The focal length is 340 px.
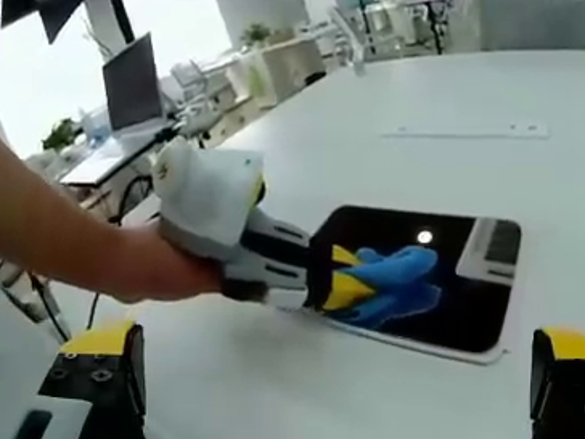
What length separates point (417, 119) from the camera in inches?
23.02

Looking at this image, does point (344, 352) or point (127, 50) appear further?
point (127, 50)

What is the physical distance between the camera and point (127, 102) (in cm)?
85.4

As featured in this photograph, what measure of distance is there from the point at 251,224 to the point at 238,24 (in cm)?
563.2

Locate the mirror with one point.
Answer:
(455, 285)

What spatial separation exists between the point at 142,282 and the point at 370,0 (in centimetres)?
435.5

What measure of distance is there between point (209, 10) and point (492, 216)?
5.557 m

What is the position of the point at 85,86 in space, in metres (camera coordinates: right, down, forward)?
(-2.665, -1.575, 3.463)

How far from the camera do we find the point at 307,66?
401.5cm

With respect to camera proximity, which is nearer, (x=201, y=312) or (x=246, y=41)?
(x=201, y=312)

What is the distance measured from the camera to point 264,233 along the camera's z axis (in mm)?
289

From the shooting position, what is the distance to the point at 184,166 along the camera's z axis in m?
0.210

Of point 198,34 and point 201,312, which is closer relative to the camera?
point 201,312

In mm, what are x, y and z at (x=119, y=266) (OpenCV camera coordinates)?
(-128, 37, 226)

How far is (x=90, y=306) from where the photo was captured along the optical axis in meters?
0.446

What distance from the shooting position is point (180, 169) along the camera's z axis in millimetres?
209

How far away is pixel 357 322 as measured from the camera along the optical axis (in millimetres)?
277

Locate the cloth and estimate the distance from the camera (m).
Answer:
(399,282), 0.272 m

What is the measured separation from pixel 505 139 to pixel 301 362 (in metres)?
0.421
